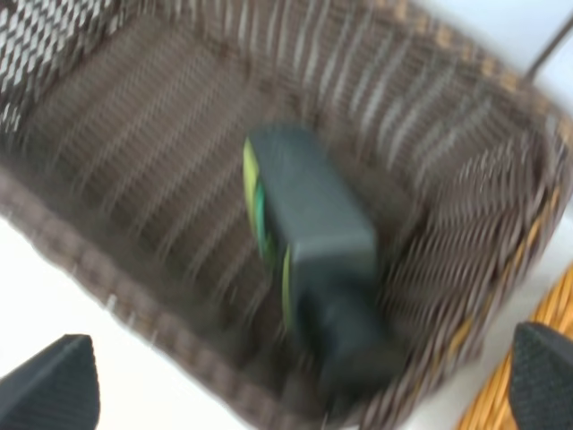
pixel (155, 129) distance to camera: 352 millimetres
est. distance pixel (141, 205) to pixel (414, 193): 172 millimetres
Distance (pixel (31, 263), pixel (195, 268)): 93 millimetres
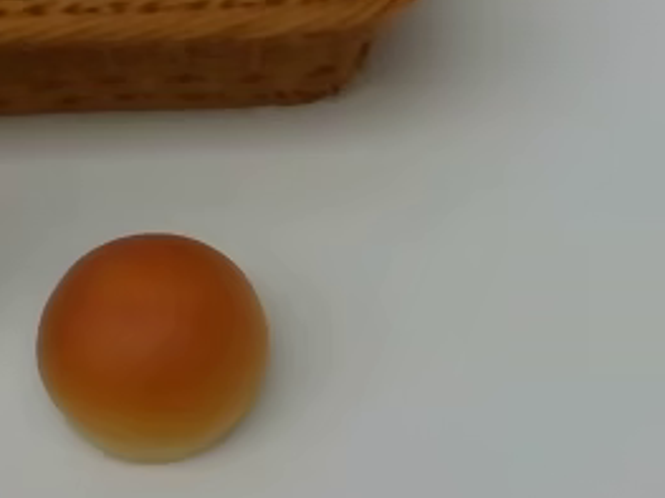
the red-yellow fruit at (152, 345) distance to camera: 419 millimetres
est. distance pixel (408, 102) to pixel (31, 491): 195 millimetres
Distance (pixel (471, 66), the red-yellow fruit at (152, 345)): 191 millimetres
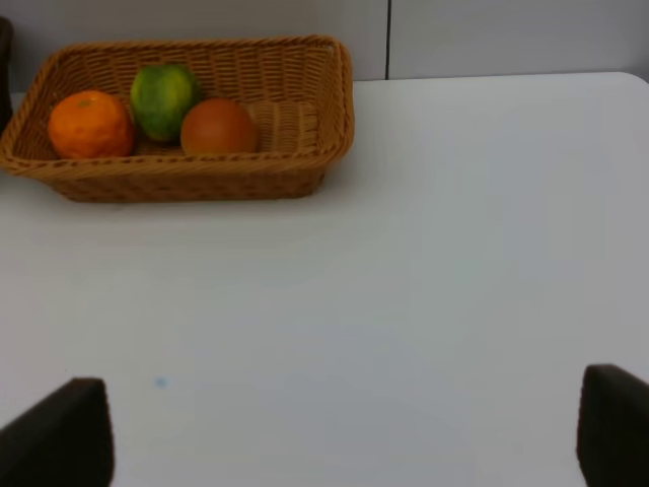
pixel (136, 111) distance to camera: 539 millimetres
est. distance the orange-tan basket at (184, 182) to pixel (301, 334): 165 millimetres
Distance (pixel (418, 371), pixel (30, 244)): 340 millimetres
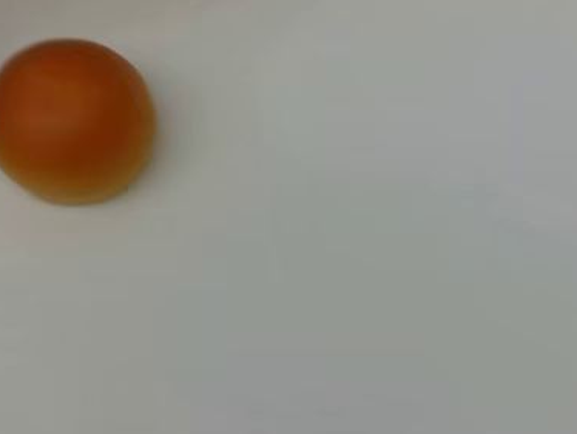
pixel (2, 118) distance to camera: 354 millimetres
est. distance the red-yellow fruit at (68, 118) to pixel (489, 85): 184 millimetres
Distance (pixel (287, 28), pixel (321, 212)): 94 millimetres
